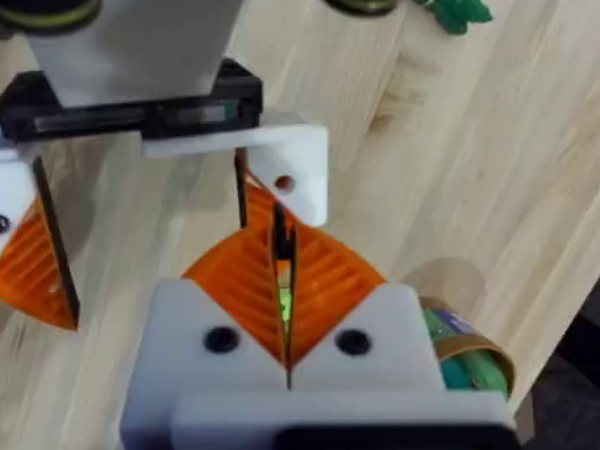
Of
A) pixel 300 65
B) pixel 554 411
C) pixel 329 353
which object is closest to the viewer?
pixel 329 353

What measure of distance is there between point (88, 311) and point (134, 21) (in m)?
0.36

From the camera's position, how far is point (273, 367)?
13.5 cm

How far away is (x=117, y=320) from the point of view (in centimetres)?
43.7

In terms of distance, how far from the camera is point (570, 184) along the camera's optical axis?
0.56 meters

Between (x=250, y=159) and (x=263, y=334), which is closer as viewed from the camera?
(x=263, y=334)

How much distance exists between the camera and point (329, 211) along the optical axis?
0.47 m

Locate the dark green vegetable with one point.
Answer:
(448, 7)

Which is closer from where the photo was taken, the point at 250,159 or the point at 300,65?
the point at 250,159

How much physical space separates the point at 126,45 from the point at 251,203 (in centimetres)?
11.5

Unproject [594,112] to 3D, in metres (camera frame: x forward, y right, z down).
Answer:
(0.526, 0.312, -0.120)

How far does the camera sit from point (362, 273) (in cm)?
17.4

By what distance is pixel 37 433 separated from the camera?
457mm

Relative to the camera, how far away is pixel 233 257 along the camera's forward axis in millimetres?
175

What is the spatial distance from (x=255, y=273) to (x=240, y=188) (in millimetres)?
83

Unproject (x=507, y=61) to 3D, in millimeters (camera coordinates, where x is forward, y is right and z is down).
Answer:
(463, 195, -155)

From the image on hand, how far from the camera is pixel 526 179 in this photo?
53.3cm

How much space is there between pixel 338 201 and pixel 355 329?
320mm
